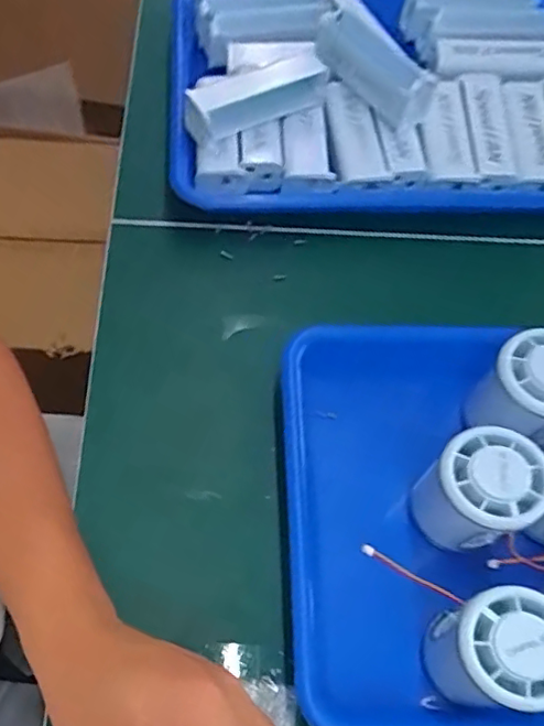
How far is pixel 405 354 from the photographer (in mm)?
448

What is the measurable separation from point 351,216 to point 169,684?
1.202 ft

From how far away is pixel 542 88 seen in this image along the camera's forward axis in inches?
23.27

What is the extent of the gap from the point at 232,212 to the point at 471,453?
256 millimetres

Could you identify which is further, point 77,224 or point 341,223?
point 77,224

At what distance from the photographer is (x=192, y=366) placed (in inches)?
18.17

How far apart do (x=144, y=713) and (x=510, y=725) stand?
0.196m

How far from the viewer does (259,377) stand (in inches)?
17.47

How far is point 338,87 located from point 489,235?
6.40 inches

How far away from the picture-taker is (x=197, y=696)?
24.2cm

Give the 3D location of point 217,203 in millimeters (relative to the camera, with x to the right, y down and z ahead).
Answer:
(-46, -110, 500)

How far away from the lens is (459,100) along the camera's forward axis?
22.05 inches

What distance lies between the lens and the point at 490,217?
1.730ft

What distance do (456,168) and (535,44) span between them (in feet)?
0.515

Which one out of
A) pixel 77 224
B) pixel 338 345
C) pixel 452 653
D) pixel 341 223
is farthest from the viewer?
pixel 77 224

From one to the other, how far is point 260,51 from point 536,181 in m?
0.233

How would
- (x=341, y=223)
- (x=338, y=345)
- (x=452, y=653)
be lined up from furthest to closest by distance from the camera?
(x=341, y=223)
(x=338, y=345)
(x=452, y=653)

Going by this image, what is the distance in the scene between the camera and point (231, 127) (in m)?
0.517

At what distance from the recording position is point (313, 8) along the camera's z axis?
0.597m

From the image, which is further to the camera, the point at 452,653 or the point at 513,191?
the point at 513,191

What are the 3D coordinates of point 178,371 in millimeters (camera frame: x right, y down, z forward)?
(-70, 10, 458)

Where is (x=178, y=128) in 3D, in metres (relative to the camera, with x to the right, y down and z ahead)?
(-0.074, -0.163, 0.503)

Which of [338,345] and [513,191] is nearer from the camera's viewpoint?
[338,345]
